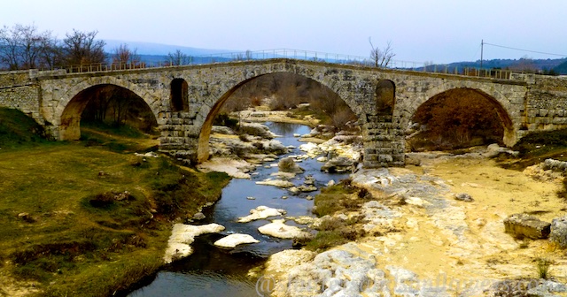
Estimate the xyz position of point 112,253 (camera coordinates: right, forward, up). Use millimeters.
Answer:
(-6180, 16469, -3785)

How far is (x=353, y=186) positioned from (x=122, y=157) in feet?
46.0

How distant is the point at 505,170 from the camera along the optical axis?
26312 mm

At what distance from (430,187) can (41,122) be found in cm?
2747

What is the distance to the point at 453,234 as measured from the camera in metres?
16.8

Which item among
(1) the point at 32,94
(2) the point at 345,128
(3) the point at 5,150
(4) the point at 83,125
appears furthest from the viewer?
(2) the point at 345,128

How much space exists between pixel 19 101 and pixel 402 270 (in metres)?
31.0

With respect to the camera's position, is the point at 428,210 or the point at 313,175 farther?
the point at 313,175

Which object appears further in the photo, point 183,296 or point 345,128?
point 345,128

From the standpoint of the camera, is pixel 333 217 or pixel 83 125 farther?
pixel 83 125

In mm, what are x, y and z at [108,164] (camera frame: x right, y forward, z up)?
(-10048, 26234, -941)

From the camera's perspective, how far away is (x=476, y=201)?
67.8 feet

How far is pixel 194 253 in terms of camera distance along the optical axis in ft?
58.4

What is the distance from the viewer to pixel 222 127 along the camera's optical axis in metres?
47.1

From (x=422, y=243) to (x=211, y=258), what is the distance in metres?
7.78

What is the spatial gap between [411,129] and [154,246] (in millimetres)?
32479

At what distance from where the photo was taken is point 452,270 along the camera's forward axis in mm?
13617

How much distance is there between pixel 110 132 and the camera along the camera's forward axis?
40.3 meters

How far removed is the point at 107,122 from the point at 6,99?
10.5m

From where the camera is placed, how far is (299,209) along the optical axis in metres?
23.8

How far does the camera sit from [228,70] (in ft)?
100

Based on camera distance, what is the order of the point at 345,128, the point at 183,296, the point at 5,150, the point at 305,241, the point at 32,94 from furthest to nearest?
the point at 345,128, the point at 32,94, the point at 5,150, the point at 305,241, the point at 183,296

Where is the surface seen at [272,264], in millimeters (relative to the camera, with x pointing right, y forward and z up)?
(-398, 16422, -4188)
